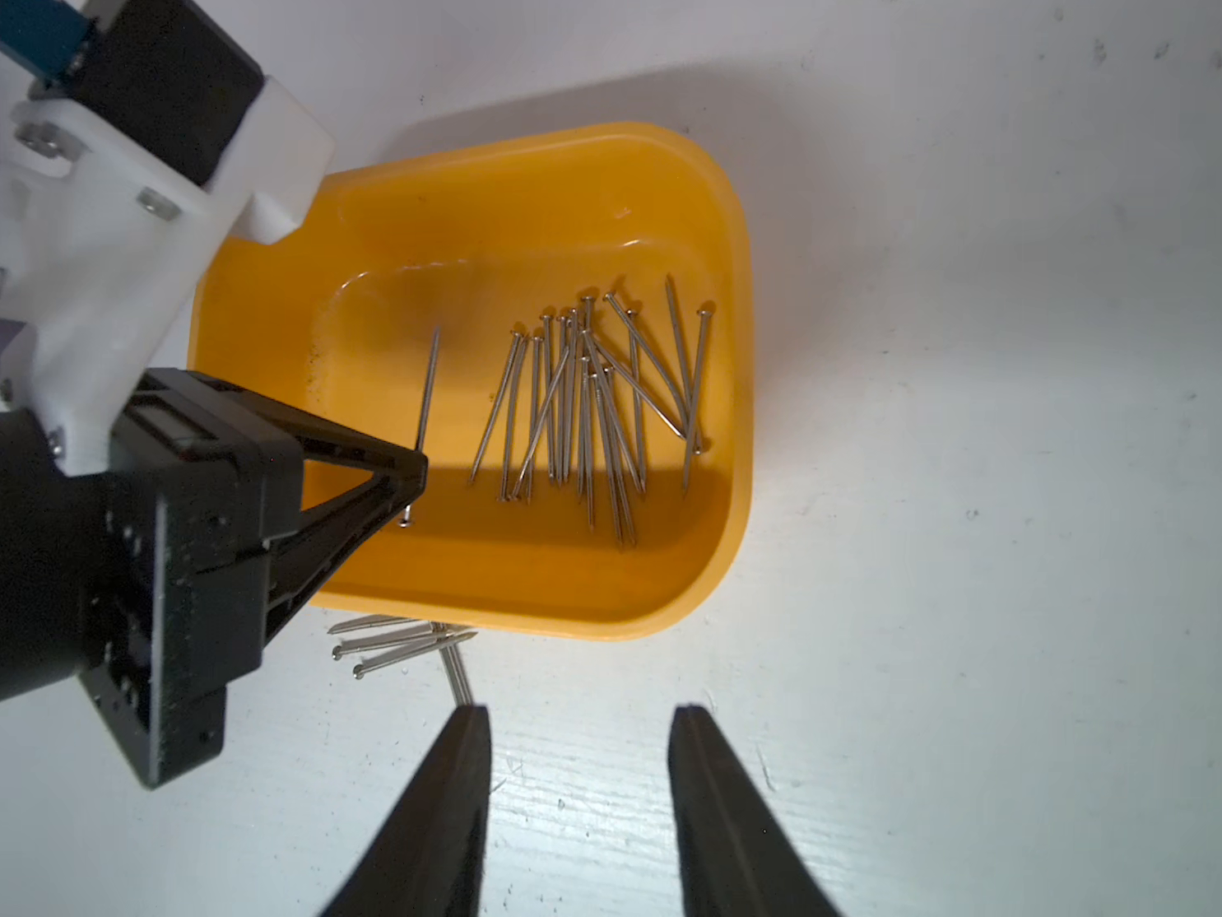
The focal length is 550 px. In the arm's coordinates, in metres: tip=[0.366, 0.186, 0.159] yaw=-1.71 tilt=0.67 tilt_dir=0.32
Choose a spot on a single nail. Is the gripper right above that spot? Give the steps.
Single nail: pixel (429, 392)
Where the gripper would land: (665, 628)
Error right in the picture ~ -0.130 m
Error up in the picture ~ 0.084 m
Picture right, in the arm's axes = (cos(yaw), sin(yaw)) = (cos(-1.71), sin(-1.71)) = (-0.139, -0.990)
Picture up, in the arm's axes = (-sin(yaw), cos(yaw)) = (0.990, -0.139)
Move = error right * picture right + error up * picture up = -0.130 * (-0.139, -0.990) + 0.084 * (0.990, -0.139) = (0.101, 0.117) m
Goal = tip + move = (0.366, 0.186) + (0.101, 0.117) = (0.467, 0.303) m
Distance to move = sqrt(0.101**2 + 0.117**2) = 0.155 m
Lined up (within 0.02 m)? 0.155 >= 0.02, so no
